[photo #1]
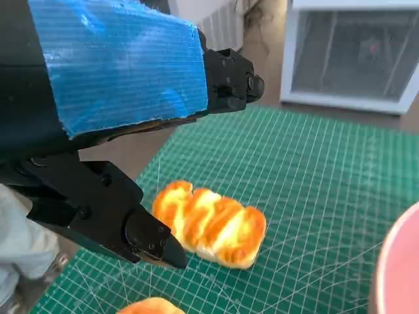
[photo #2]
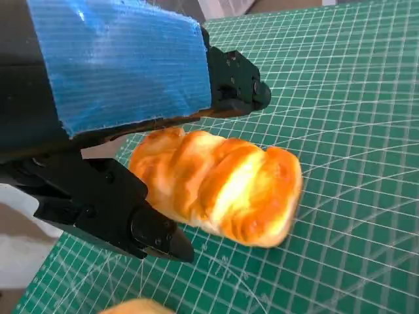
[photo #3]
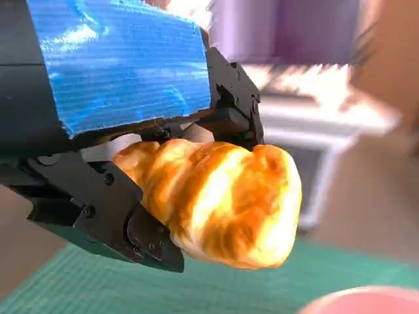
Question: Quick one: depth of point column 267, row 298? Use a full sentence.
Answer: The range from the camera to point column 267, row 298 is 27.4 centimetres.

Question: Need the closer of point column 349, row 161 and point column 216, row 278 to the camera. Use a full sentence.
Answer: Between point column 349, row 161 and point column 216, row 278, the lens is nearest to point column 216, row 278.

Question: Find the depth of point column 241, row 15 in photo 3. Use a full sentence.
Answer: Judging by eye, point column 241, row 15 in photo 3 is 94.6 centimetres from the camera.

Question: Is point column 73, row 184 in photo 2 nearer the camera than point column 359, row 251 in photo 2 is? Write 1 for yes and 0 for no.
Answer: 1

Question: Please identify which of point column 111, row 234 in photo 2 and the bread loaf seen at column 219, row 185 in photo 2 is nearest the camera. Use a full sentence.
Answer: Between point column 111, row 234 in photo 2 and the bread loaf seen at column 219, row 185 in photo 2, the one more in the foreground is point column 111, row 234 in photo 2.

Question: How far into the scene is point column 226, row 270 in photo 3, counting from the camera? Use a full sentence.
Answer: Point column 226, row 270 in photo 3 has a depth from the camera of 30.5 centimetres.

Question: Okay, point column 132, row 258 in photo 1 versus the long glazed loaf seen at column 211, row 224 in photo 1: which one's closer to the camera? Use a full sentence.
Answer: Between point column 132, row 258 in photo 1 and the long glazed loaf seen at column 211, row 224 in photo 1, the one that comes first in depth is point column 132, row 258 in photo 1.

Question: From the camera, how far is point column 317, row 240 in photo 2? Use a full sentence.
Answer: In camera coordinates, point column 317, row 240 in photo 2 has a depth of 14.2 centimetres.

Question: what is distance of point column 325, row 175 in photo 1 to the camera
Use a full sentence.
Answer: The range from the camera to point column 325, row 175 in photo 1 is 29.5 centimetres.

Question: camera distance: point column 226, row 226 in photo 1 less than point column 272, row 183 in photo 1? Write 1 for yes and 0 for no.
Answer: 1

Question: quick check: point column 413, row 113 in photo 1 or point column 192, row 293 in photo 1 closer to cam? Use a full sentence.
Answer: Weighing point column 413, row 113 in photo 1 against point column 192, row 293 in photo 1 for camera distance, the nearer is point column 192, row 293 in photo 1.

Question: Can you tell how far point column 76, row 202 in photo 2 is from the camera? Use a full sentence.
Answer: The estimated depth of point column 76, row 202 in photo 2 from the camera is 7.4 centimetres.

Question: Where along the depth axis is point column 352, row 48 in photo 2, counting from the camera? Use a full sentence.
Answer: The camera depth at point column 352, row 48 in photo 2 is 21.0 centimetres.

